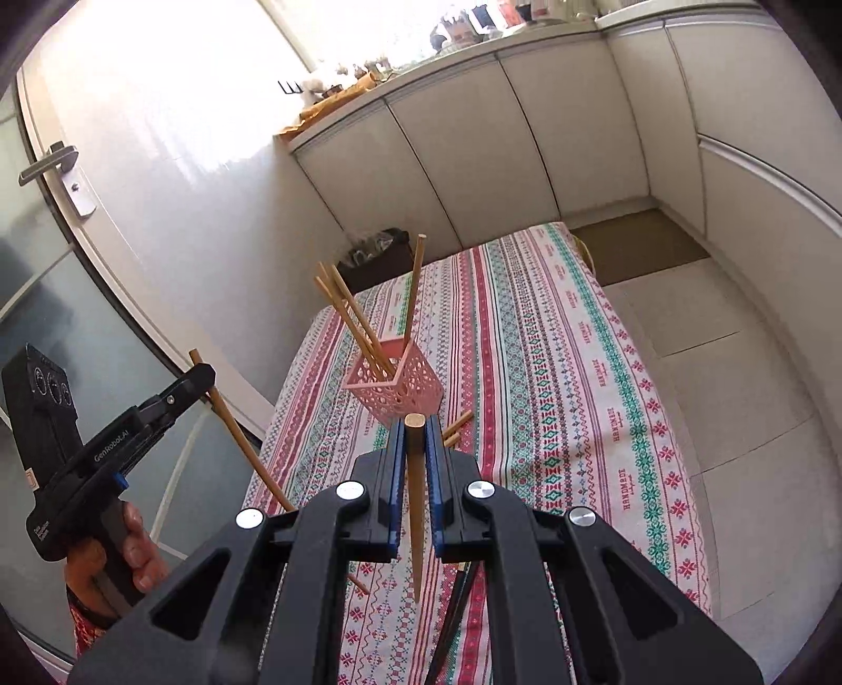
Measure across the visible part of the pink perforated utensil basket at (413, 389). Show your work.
Actual size: about 9.0 cm
Opposite edges: (363, 405), (429, 365)
Apparent size = sqrt((429 - 363)^2 + (405 - 365)^2) = 77 px
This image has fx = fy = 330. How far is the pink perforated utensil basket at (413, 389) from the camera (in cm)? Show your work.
Depth = focal length * actual size / apparent size = 330 * 9.0 / 77 = 38.6 cm
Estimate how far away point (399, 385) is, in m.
0.330
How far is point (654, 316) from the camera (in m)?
0.659
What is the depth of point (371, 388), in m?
0.338
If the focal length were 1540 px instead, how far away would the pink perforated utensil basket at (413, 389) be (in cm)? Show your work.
Depth = focal length * actual size / apparent size = 1540 * 9.0 / 77 = 180.0 cm
